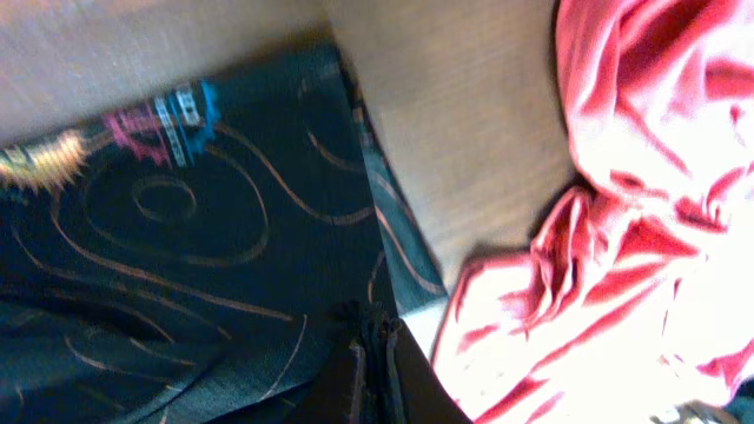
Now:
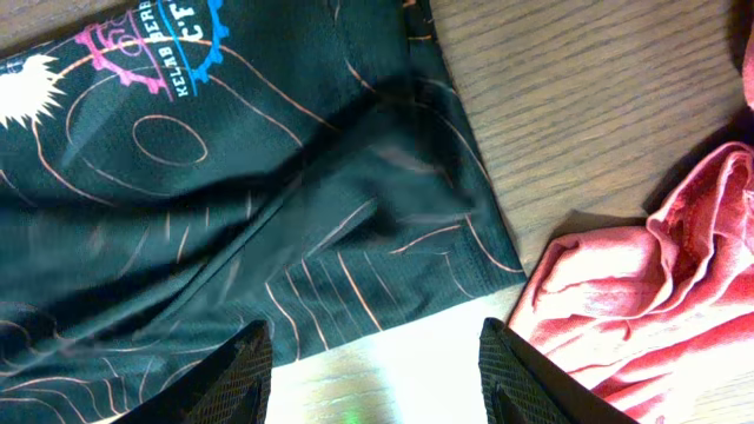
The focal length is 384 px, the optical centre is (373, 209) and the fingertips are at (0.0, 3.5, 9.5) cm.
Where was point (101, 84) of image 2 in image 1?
[120, 158]
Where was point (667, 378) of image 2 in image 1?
[561, 372]
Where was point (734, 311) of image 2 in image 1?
[597, 312]
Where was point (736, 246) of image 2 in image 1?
[588, 262]
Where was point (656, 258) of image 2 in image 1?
[539, 275]
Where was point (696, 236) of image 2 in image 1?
[562, 256]
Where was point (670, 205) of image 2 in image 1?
[545, 235]
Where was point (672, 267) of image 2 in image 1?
[550, 281]
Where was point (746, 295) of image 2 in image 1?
[602, 299]
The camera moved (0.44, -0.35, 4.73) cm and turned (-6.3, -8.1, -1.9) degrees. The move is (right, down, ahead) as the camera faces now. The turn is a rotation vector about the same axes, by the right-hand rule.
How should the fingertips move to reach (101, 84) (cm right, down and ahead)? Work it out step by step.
In image 1: (120, 158)
Lens distortion: small
Corrected for the turn = (120, 158) rotated by (6.3, 8.1, 1.9) degrees = (190, 113)
Disparity in x = 190 - 101 = 89 px
Pixels from centre = 190 - 373 = -183 px
Depth = (focal length * move right - pixels from centre * move ahead) / disparity = (384 * 0.44 - (-183) * 4.73) / 89 = (168.96 - (-865.59)) / 89 = 1034.55 / 89 = 11.6 cm
Right of the camera = (x - centre x) * depth / focal length = (101 - 373) * 11.6 / 384 = -8.2 cm
Down from the camera = (y - centre y) * depth / focal length = (84 - 209) * 11.6 / 384 = -3.8 cm
Offset = (right, down, depth) - fingertips = (-8.2, -3.8, 11.6) - (0.0, 3.5, 9.5) = (-8.2, -7.3, 2.1) cm
Between the fingers? no
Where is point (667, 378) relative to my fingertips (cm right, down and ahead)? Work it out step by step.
In image 1: (561, 372)
Lens distortion: small
Corrected for the turn = (561, 372) rotated by (6.3, 8.1, 1.9) degrees = (619, 342)
Disparity in x = 619 - 667 = -48 px
Pixels from centre = 619 - 373 = 246 px
Depth = (focal length * move right - pixels from centre * move ahead) / disparity = (384 * 0.44 - 246 * 4.73) / (-48) = (168.96 - 1163.58) / (-48) = -994.62 / (-48) = 20.7 cm
Right of the camera ≈ 16.1 cm
Down from the camera ≈ 9.2 cm
Offset = (right, down, depth) - fingertips = (16.1, 9.2, 20.7) - (0.0, 3.5, 9.5) = (16.1, 5.7, 11.2) cm
Between the fingers? no
